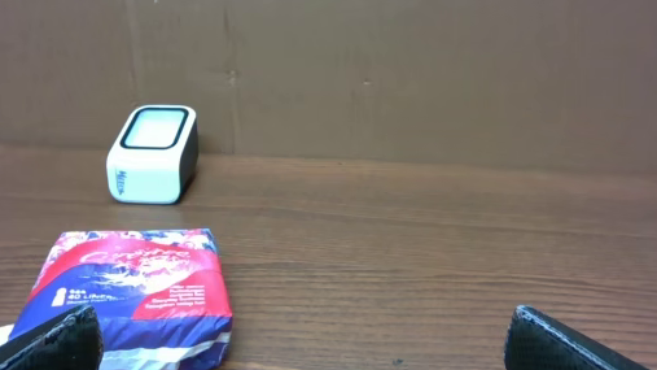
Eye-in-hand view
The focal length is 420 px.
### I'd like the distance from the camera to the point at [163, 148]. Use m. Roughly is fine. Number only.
0.49

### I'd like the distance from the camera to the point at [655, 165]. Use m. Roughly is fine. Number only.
0.62

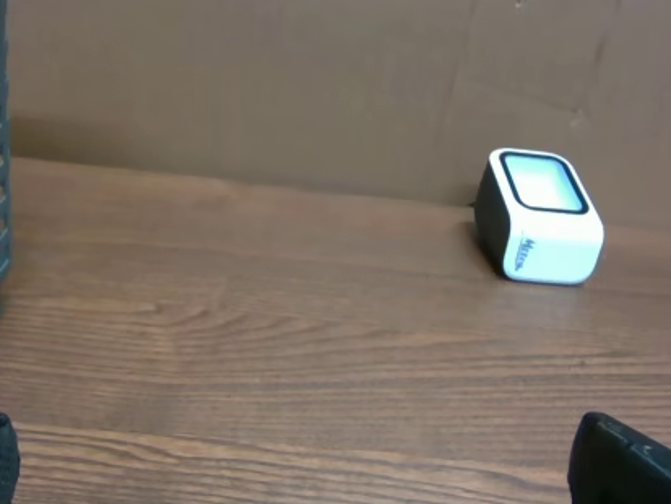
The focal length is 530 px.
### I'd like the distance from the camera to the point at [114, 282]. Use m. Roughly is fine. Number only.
0.40

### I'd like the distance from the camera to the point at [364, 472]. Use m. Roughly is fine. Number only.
0.29

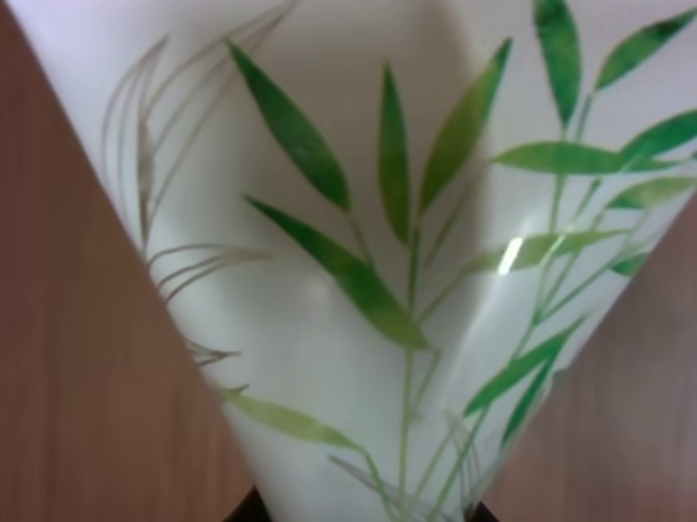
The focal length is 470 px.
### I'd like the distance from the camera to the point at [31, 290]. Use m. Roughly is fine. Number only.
0.30

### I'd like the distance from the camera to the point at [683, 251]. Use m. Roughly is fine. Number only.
0.24

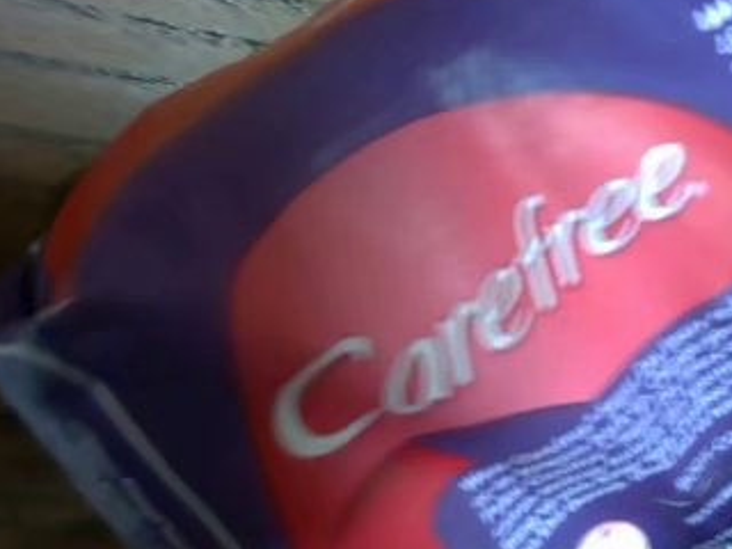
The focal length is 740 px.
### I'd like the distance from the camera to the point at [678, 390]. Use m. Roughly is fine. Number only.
0.07

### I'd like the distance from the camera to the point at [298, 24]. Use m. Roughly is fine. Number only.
0.11

